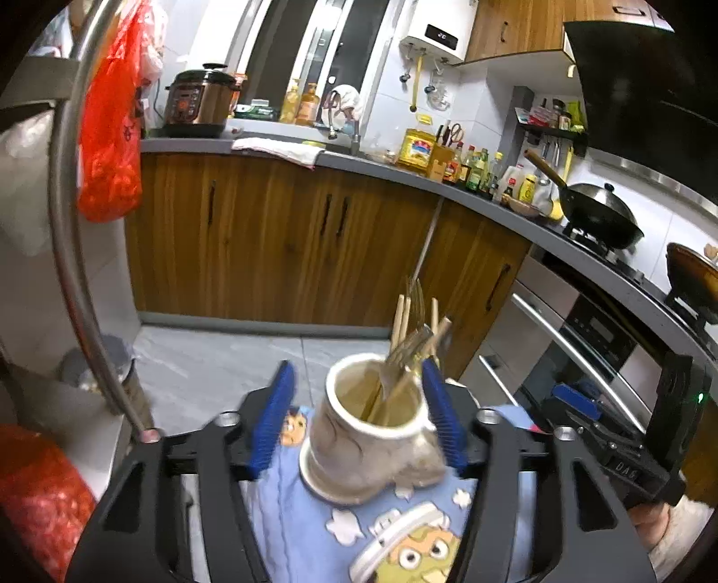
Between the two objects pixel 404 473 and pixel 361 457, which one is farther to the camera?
pixel 404 473

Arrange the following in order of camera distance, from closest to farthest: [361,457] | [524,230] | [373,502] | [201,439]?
[201,439], [361,457], [373,502], [524,230]

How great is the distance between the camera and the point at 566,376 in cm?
49.2

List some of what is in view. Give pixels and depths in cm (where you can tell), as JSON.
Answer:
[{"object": "steel rack post", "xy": [72, 250]}, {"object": "blue cartoon cloth", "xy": [304, 529], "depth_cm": 19.9}, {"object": "white boot-shaped ceramic holder", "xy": [359, 443], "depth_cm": 18.2}, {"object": "red plastic bag", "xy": [110, 133]}]

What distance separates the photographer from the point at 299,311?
1141 millimetres

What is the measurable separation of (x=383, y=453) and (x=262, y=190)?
0.875 metres

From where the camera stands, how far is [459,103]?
4.036ft

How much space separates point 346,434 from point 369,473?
0.049 meters

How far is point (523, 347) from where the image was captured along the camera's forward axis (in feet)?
2.080

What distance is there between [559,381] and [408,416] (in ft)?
1.769

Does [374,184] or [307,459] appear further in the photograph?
[374,184]

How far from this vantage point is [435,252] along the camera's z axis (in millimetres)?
1059

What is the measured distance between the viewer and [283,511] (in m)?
0.209

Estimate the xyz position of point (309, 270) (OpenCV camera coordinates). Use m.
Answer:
(-0.192, -0.100, 1.047)

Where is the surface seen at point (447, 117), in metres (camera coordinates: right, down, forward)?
(0.516, -1.052, 1.323)

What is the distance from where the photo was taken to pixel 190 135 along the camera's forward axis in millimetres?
722

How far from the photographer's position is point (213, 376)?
0.903m

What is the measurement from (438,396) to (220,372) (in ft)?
3.403
